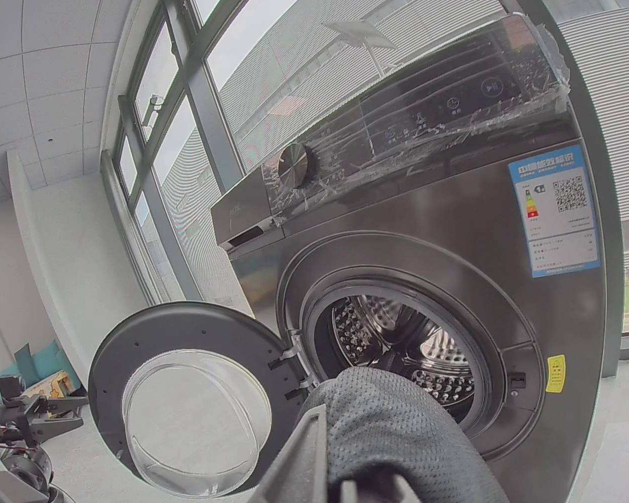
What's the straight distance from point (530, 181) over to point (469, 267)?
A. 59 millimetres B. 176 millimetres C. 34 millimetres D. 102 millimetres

D

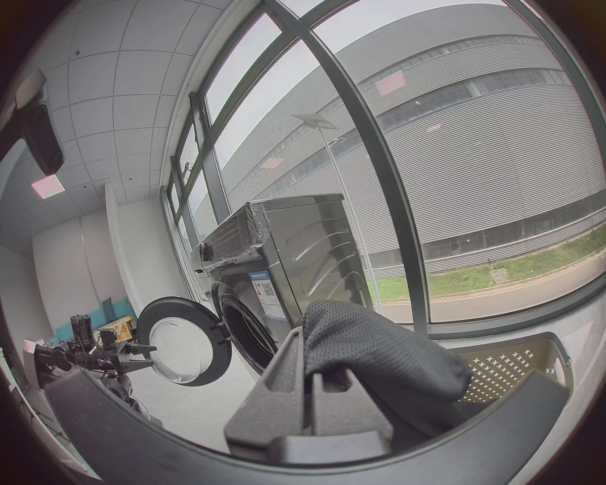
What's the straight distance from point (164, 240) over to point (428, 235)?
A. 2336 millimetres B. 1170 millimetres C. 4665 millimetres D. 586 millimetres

C

